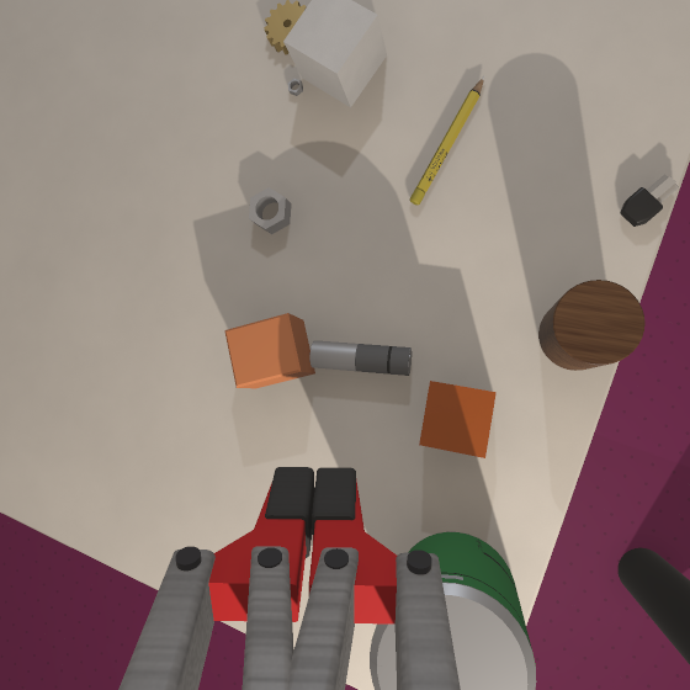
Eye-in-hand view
In this picture, how far from the camera is the can at (x=472, y=619)?
Answer: Maybe 0.256 metres.
Which of the two, the battery at (x=361, y=357) or the cylinder at (x=592, y=325), is further from the camera?
Answer: Looks like the battery.
Give me the range from the camera to the nut at (x=295, y=83).
Answer: Estimated at 0.414 metres.
If I'm looking through this camera, how far away is the spot at pixel (x=116, y=674)?
Answer: It's 1.318 metres away.
what depth is the pencil at (x=446, y=143) at
Answer: I'd estimate 0.382 metres.
Of the spot at pixel (x=137, y=440) and the cube at (x=457, y=419), which sits deeper in the scene?
Answer: My answer is the spot at pixel (x=137, y=440).
From the block at (x=269, y=351), how far is the pencil at (x=446, y=143)?
Answer: Approximately 0.180 metres.
